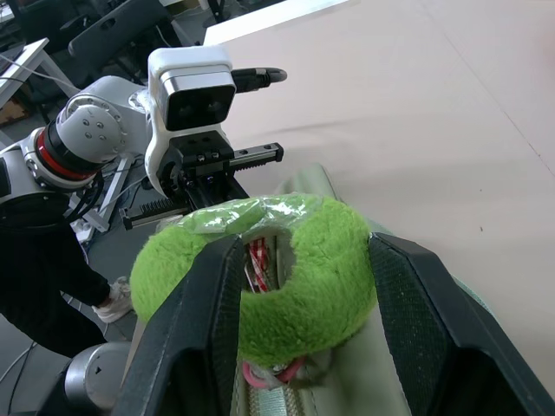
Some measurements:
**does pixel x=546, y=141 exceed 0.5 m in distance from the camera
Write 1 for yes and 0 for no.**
0

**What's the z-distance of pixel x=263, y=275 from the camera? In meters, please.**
Approximately 0.119 m.

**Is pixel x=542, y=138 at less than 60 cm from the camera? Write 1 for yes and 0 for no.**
1

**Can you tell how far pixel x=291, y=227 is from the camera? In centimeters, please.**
It's roughly 10.9 cm from the lens.

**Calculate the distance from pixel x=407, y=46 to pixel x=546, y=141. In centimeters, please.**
Somewhere around 22.8 cm.

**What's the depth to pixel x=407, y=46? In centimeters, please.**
Its depth is about 45.3 cm.

